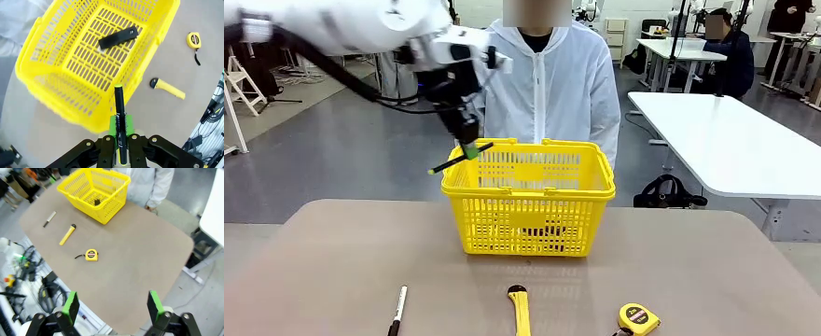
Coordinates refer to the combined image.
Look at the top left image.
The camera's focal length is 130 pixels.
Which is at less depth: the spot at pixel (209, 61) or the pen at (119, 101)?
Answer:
The pen at (119, 101).
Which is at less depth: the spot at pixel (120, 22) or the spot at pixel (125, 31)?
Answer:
The spot at pixel (125, 31).
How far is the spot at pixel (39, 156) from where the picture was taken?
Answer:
0.467 m.
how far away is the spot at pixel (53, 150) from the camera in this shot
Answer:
0.456 m.
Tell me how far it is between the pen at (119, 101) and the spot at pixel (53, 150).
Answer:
0.487 m.
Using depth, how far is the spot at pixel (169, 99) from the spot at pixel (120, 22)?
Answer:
0.316 m.
